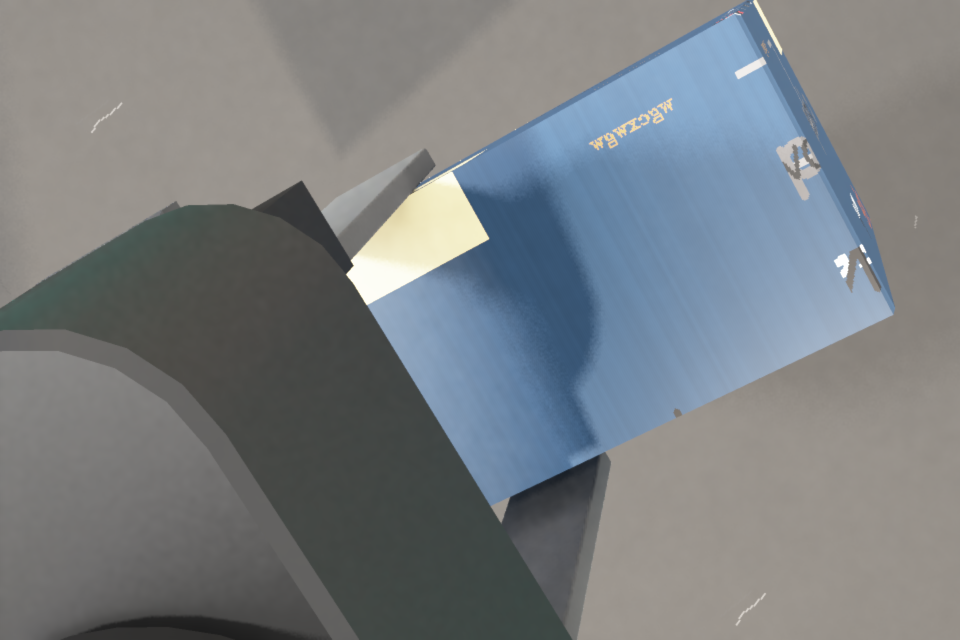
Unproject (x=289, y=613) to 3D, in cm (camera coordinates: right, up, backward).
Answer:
(-1.8, -2.7, -13.6)

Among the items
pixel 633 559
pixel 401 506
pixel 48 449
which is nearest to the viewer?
pixel 48 449

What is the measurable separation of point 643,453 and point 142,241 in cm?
37.6

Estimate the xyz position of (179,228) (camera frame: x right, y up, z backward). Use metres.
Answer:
(-0.034, 0.010, -0.167)

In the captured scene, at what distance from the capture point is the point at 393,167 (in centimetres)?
29.0

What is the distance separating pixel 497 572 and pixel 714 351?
10.2 centimetres

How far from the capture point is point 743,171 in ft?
0.846

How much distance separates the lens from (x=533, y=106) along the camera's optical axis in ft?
1.756

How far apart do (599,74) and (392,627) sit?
41.4 cm

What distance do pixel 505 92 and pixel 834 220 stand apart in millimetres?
291

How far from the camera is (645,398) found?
0.271m

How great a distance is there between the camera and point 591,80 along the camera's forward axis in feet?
1.762

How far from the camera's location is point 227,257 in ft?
0.525

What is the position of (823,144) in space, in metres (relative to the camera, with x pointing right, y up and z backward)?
(0.072, 0.037, -0.307)

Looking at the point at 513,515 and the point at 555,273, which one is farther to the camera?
the point at 513,515

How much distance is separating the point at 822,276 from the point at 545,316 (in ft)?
0.165

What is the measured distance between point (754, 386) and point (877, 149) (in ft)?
0.324

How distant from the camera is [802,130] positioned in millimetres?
257

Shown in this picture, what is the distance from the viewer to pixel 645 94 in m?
0.258

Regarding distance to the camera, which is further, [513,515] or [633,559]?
[633,559]

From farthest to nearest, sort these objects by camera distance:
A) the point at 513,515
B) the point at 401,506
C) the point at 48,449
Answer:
the point at 513,515, the point at 401,506, the point at 48,449

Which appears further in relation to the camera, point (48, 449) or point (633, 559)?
point (633, 559)

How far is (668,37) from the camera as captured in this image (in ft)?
1.771
